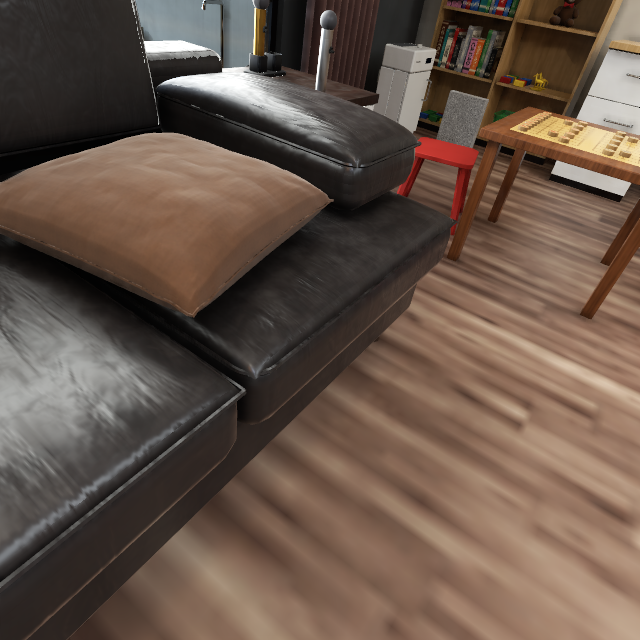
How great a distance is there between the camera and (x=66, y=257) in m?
0.62

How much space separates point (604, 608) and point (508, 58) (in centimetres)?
319.2

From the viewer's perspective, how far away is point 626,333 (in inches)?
60.11

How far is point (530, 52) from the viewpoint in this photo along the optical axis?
116.64 inches

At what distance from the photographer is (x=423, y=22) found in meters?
3.26

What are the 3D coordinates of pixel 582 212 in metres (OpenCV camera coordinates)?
(1.426, -0.584, 2.398)

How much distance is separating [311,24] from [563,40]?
1800 mm

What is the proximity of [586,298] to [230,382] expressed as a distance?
1585 mm

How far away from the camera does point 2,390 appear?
18.87 inches

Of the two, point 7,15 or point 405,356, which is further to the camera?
point 405,356

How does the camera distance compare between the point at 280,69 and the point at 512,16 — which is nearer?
the point at 280,69

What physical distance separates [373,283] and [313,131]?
0.34m

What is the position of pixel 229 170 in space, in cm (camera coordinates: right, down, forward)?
(-14.7, -24.3, 71.7)

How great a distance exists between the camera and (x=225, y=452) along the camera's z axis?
0.59m

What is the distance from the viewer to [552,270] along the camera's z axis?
1820 mm

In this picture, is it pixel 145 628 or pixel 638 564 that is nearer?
pixel 145 628

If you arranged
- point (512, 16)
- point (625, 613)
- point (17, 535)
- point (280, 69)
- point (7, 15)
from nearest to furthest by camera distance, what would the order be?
point (17, 535) < point (7, 15) < point (625, 613) < point (280, 69) < point (512, 16)

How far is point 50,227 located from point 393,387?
2.814 feet

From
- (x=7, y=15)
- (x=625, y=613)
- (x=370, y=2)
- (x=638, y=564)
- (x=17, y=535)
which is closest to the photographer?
(x=17, y=535)

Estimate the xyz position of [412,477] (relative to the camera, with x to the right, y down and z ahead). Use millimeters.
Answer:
(203, 345, 967)

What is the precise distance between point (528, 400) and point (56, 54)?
52.33 inches

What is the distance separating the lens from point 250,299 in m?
0.68

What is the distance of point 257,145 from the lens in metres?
0.96
